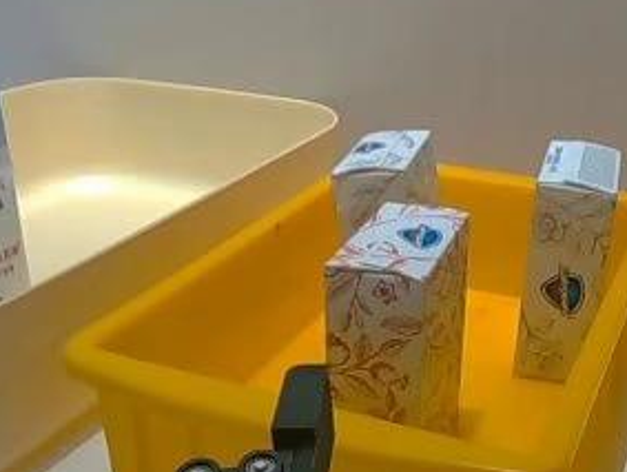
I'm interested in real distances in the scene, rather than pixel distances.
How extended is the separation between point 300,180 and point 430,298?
0.224 metres

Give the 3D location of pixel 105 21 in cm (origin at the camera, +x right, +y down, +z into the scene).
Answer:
(-14.6, -15.5, 65.4)

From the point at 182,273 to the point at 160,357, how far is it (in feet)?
0.118

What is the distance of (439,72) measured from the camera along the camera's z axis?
53.4 cm

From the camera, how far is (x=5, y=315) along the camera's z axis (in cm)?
33.8

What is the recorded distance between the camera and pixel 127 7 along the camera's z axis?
0.640m

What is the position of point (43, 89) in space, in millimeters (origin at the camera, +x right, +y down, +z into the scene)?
(-187, -104, 650)

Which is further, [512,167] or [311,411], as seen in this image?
[512,167]

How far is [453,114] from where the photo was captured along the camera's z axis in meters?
0.540

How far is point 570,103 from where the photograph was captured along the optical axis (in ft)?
1.634

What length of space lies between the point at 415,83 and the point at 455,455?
0.340 m

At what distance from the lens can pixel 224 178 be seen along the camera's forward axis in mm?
630

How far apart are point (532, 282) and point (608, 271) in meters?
0.050

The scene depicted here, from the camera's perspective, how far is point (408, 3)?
52.8 cm

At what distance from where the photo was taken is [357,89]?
56.9cm

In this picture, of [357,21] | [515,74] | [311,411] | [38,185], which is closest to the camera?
[311,411]

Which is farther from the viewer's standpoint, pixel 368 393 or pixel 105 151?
pixel 105 151

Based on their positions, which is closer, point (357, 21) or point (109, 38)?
point (357, 21)

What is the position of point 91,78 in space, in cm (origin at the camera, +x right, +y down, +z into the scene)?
(-16.1, -11.7, 68.0)

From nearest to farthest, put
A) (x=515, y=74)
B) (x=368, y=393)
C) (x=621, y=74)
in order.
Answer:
1. (x=368, y=393)
2. (x=621, y=74)
3. (x=515, y=74)

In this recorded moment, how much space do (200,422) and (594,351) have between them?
13.4cm

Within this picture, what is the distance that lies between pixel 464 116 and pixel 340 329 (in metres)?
0.270

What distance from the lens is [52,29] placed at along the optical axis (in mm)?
682
